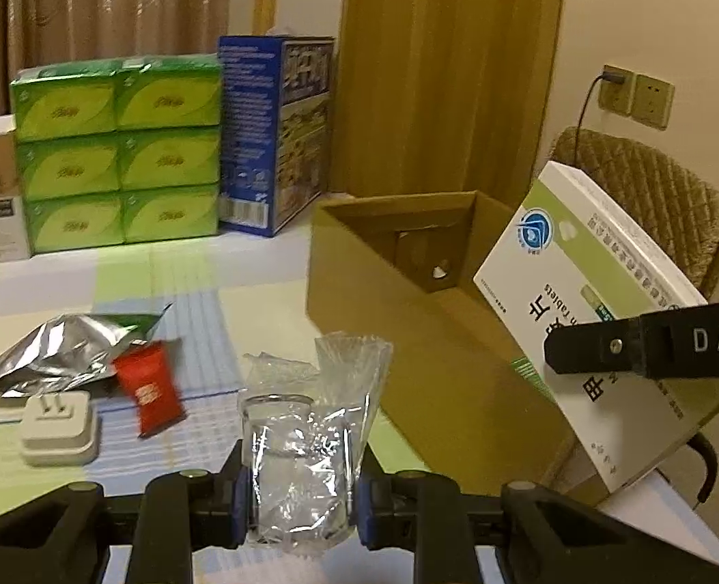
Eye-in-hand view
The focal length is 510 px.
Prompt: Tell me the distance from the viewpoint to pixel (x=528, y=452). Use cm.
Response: 28 centimeters or so.

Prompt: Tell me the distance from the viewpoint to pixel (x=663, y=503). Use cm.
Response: 37 centimeters or so.

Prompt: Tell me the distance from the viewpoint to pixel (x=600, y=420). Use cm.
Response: 17 centimeters or so.

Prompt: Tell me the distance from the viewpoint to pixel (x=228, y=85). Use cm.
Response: 62 centimeters or so.

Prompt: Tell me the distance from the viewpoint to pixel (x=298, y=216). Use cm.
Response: 80 centimeters or so.

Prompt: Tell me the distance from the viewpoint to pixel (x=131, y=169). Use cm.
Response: 60 centimeters or so.

